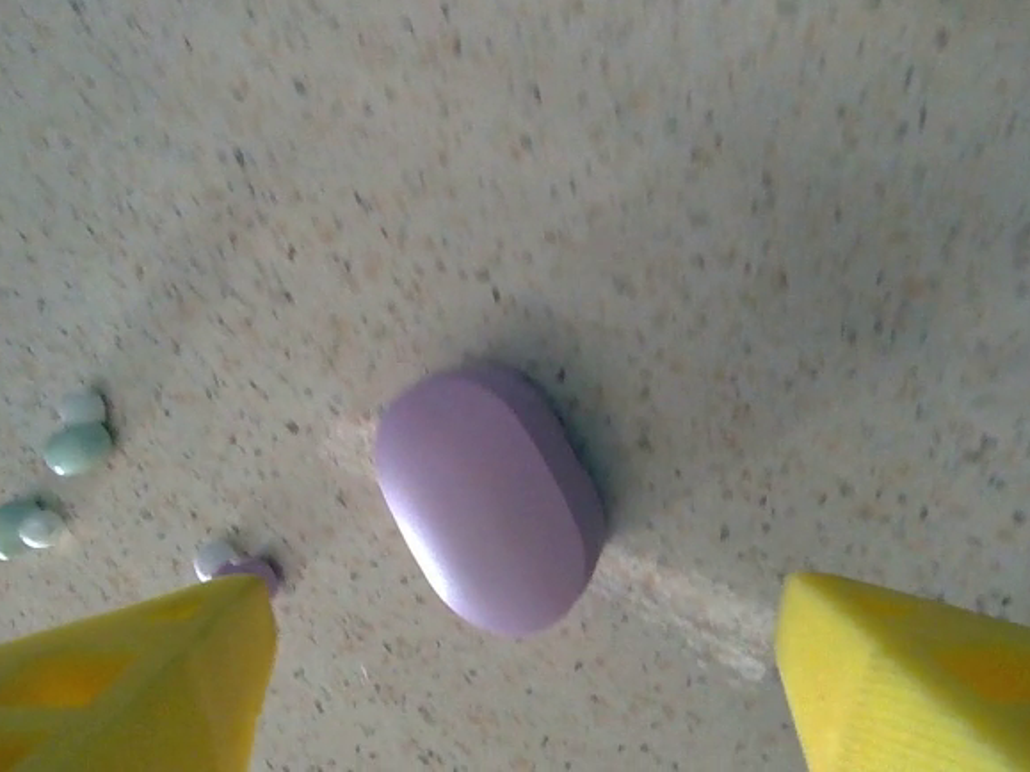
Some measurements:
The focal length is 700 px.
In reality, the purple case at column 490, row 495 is 0.043 m wide.
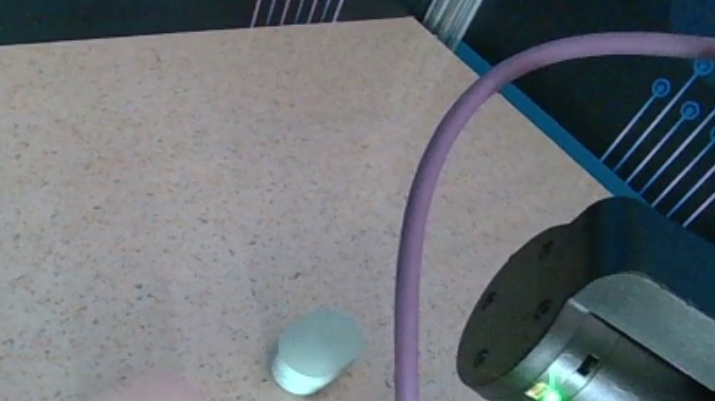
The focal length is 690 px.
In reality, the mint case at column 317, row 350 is 0.042 m wide.
